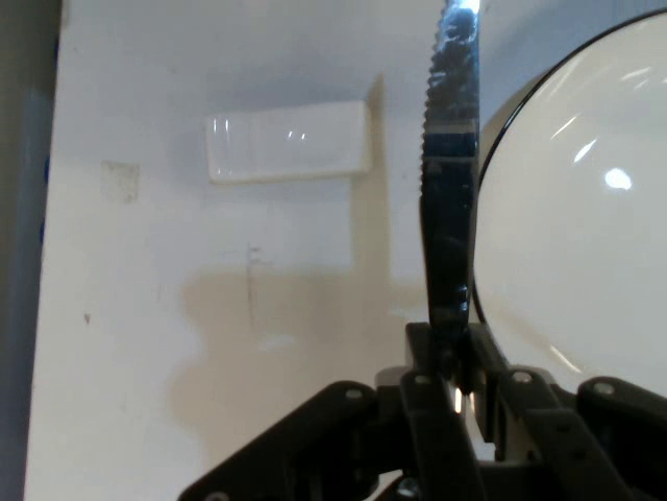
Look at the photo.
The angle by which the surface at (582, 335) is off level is 9 degrees.
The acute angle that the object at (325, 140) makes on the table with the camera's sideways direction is 5 degrees.
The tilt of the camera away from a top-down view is 9 degrees.
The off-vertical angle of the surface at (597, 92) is 53 degrees.
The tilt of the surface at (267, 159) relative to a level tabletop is 2 degrees.
